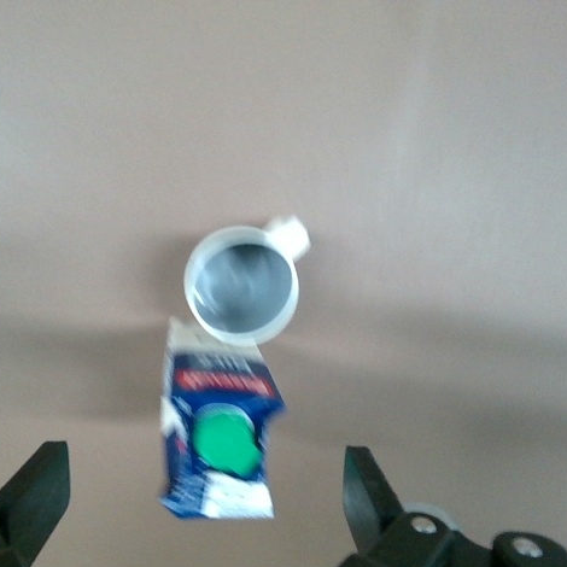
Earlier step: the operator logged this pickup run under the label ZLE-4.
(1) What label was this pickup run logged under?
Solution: The pickup run was logged under the label ZLE-4.
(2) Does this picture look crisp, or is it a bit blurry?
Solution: A bit blurry
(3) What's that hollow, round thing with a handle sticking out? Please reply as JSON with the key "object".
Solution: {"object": "mug"}
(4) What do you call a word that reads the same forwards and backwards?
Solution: A palindrome
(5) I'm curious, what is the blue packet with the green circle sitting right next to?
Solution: The blue packet is right next to a white mug.
(6) Tell which is farther away: the item at pixel (218,440) or the cup at pixel (241,284).
Solution: the cup
